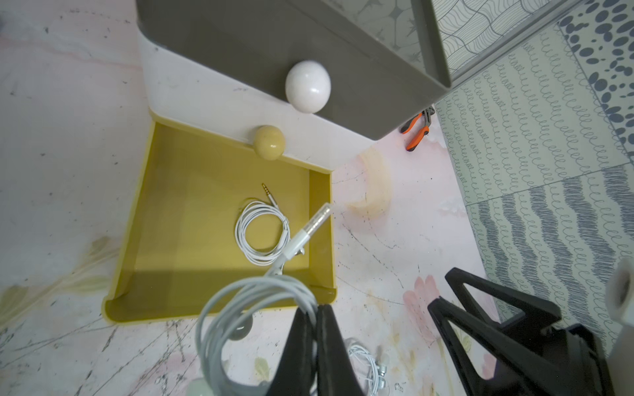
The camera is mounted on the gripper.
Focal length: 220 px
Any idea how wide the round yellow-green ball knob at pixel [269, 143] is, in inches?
1.0 inches
